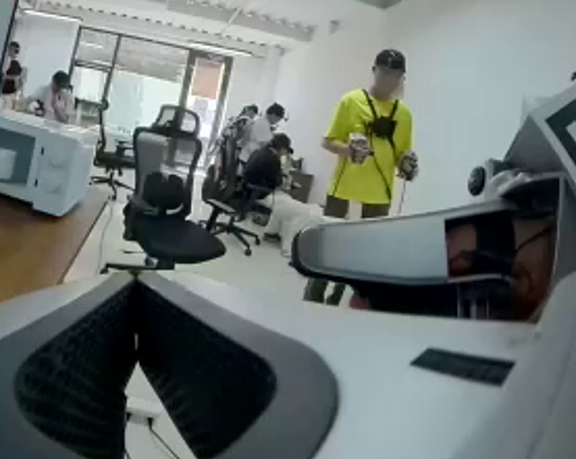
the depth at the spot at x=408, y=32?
3.0 meters
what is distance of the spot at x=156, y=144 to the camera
1.8 meters
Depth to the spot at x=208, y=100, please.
4.2 meters
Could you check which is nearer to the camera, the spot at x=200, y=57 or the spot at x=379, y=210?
The spot at x=379, y=210
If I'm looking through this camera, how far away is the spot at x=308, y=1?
3.5 meters
